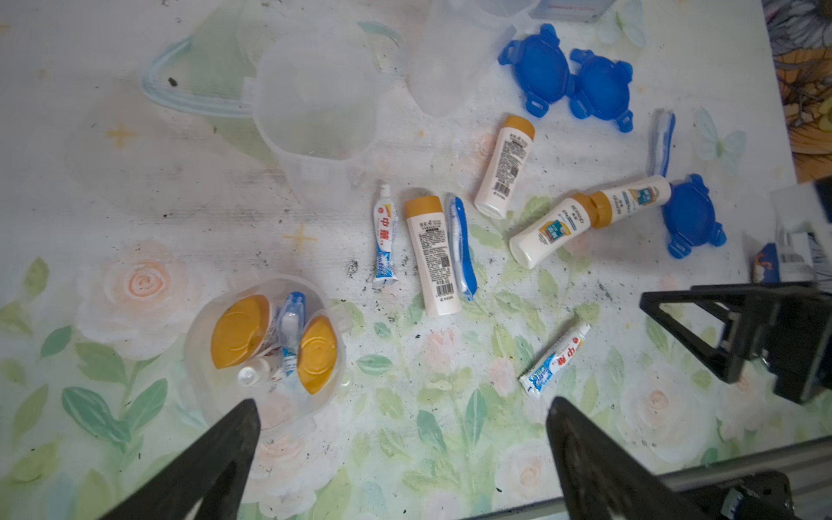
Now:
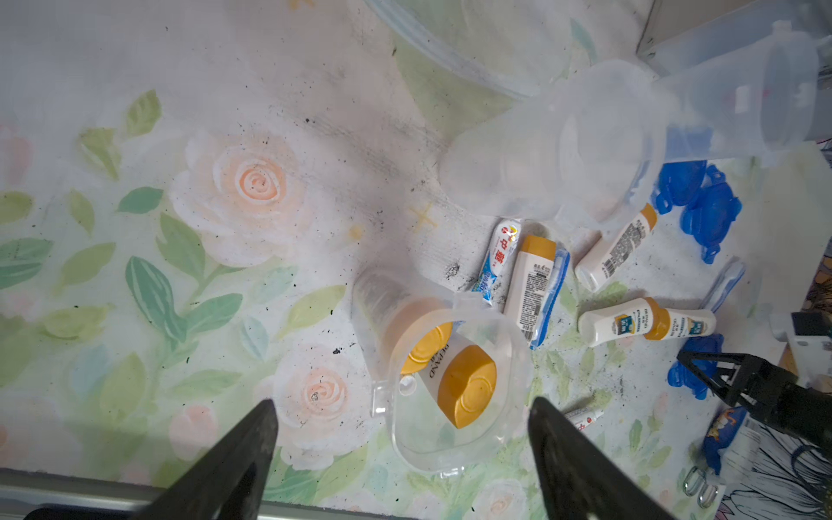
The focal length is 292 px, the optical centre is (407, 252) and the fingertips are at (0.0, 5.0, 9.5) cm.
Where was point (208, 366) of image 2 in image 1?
[159, 453]
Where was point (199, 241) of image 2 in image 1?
[113, 351]
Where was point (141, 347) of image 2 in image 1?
[96, 461]
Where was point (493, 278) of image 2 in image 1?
[386, 255]
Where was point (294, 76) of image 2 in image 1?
[141, 189]
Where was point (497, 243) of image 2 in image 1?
[378, 224]
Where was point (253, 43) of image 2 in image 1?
[101, 184]
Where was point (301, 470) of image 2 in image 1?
[287, 518]
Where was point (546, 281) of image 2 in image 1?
[442, 232]
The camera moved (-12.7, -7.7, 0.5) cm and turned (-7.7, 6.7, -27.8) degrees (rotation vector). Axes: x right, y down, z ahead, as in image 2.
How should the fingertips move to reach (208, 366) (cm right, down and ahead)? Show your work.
In image 1: (159, 453)
Lens distortion: small
Corrected for the turn = (159, 453) rotated by (7.7, -6.7, 27.8) degrees = (46, 271)
Parallax in x = 46 - 208 = -162 px
Pixels from centre = 46 - 407 = -361 px
Depth = (focal length · move right - pixels from centre · move ahead) / parallax = (292 · (-12.7) - (-361) · 0.5) / (-162) = (-3708.4 - (-180.5)) / (-162) = -3527.9 / (-162) = 21.8 cm
Right of the camera ≈ -14.8 cm
Down from the camera ≈ 8.0 cm
From the fingertips = (right, down, depth) - fingertips = (-14.8, 8.0, 21.8) - (0.0, 5.0, 9.5) = (-14.8, 3.0, 12.3) cm
Between the fingers? no
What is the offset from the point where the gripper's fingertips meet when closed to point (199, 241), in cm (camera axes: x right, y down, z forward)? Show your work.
In image 1: (113, 351)
Lens distortion: small
Corrected for the turn = (113, 351) rotated by (7.7, -6.7, 27.8) degrees = (31, 146)
Parallax in x = 31 - 199 = -168 px
Pixels from centre = 31 - 407 = -376 px
Depth = (focal length · move right - pixels from centre · move ahead) / parallax = (292 · (-12.7) - (-376) · 0.5) / (-168) = (-3708.4 - (-188)) / (-168) = -3520.4 / (-168) = 21.0 cm
Right of the camera = (x - centre x) · depth / focal length = (199 - 407) · 21.0 / 292 = -15.0 cm
Down from the camera = (y - centre y) · depth / focal length = (241 - 252) · 21.0 / 292 = -0.8 cm
From the fingertips = (right, down, depth) - fingertips = (-15.0, -0.8, 21.0) - (0.0, 5.0, 9.5) = (-15.0, -5.8, 11.5) cm
Between the fingers? no
